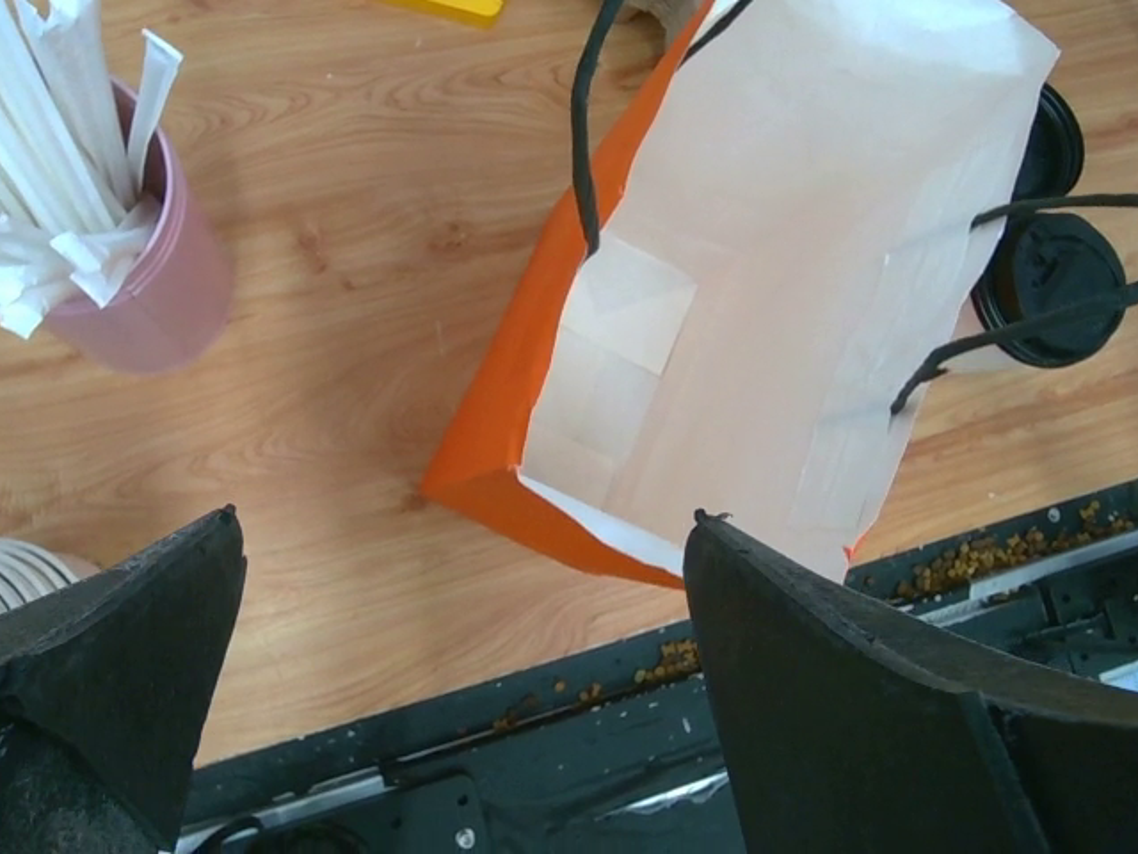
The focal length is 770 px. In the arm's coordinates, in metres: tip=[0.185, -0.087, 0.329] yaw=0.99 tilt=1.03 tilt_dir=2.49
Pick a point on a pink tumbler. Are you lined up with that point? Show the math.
Pink tumbler: at (160, 321)
Going straight down, the gripper lands at: (396, 536)
Error right in the image ≈ -0.121 m
Error up in the image ≈ 0.100 m
Image right, in the arm's axes = (cos(yaw), sin(yaw)) = (cos(0.99), sin(0.99)) = (0.549, 0.836)
Image up, in the arm's axes = (-sin(yaw), cos(yaw)) = (-0.836, 0.549)
Move = error right × image right + error up × image up = -0.121 × (0.549, 0.836) + 0.100 × (-0.836, 0.549) = (-0.150, -0.046) m
Target = tip + move = (0.185, -0.087) + (-0.150, -0.046) = (0.035, -0.133) m
Length of the move = √((-0.150)² + (-0.046)²) = 0.157 m
Lined up (within 0.02 m)? 0.157 ≥ 0.02, so no
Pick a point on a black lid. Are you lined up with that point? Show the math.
Black lid: at (1057, 265)
Going straight down, the gripper lands at: (396, 536)
Error right in the image ≈ 0.353 m
Error up in the image ≈ 0.151 m
Image right, in the arm's axes = (cos(yaw), sin(yaw)) = (cos(0.99), sin(0.99)) = (0.549, 0.836)
Image up, in the arm's axes = (-sin(yaw), cos(yaw)) = (-0.836, 0.549)
Move = error right × image right + error up × image up = 0.353 × (0.549, 0.836) + 0.151 × (-0.836, 0.549) = (0.068, 0.378) m
Target = tip + move = (0.185, -0.087) + (0.068, 0.378) = (0.253, 0.291) m
Length of the move = √(0.068² + 0.378²) = 0.384 m
Lined up (within 0.02 m)? 0.384 ≥ 0.02, so no
